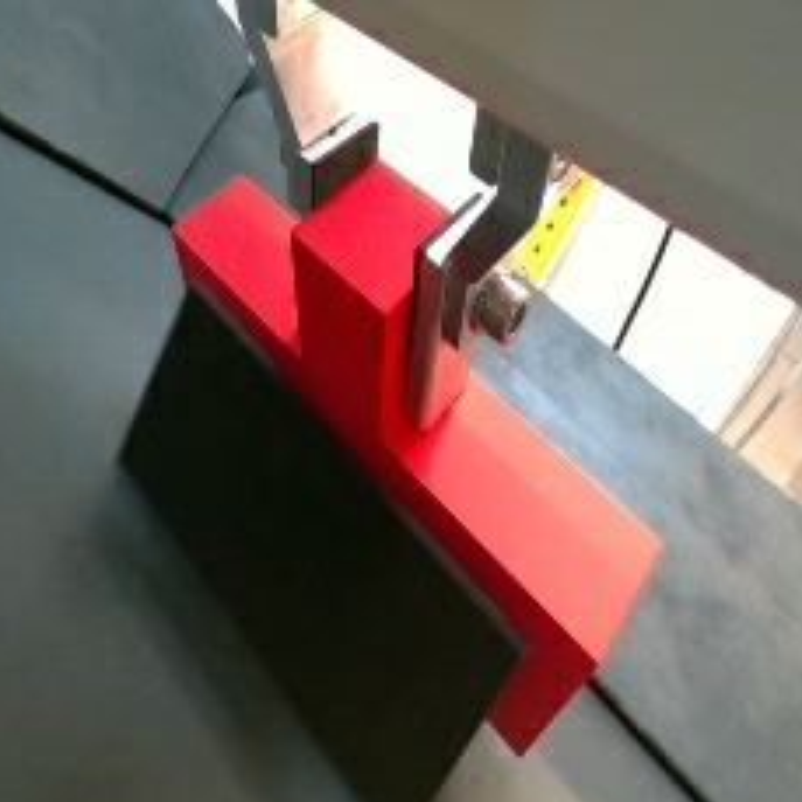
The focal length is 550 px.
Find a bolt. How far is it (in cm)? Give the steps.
Location: (499, 309)
Edges: (475, 294), (522, 318)
Size in pixels = √((522 - 475)² + (318 - 294)²) = 53 px
Real size ≈ 1.0 cm
Distance = focal length × real size / size in pixels = 550 × 1.0 / 53 = 10.4 cm
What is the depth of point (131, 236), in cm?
38.0
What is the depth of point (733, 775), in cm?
29.7
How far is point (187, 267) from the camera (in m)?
0.181
